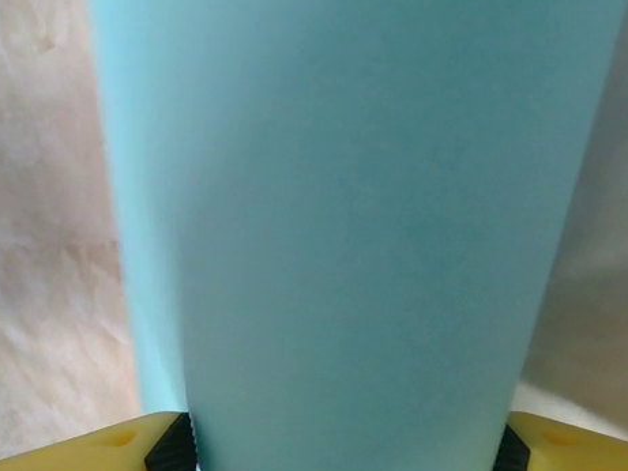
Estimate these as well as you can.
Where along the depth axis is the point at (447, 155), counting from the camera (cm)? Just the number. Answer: 6.3
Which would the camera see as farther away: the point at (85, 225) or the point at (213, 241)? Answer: point at (85, 225)
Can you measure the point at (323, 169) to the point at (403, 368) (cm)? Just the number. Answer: 3.0
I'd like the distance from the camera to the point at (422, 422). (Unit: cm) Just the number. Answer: 7.8
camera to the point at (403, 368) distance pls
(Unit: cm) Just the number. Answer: 7.4
